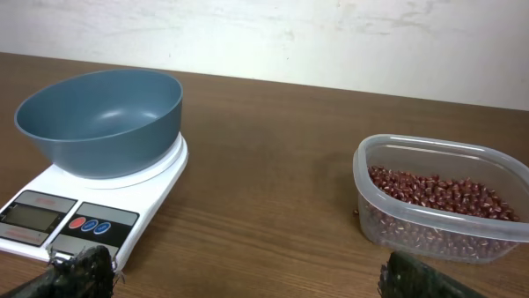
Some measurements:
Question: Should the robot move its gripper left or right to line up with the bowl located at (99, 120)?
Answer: left

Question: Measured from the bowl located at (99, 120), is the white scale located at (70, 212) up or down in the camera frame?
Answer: down

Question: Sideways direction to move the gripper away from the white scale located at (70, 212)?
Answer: right

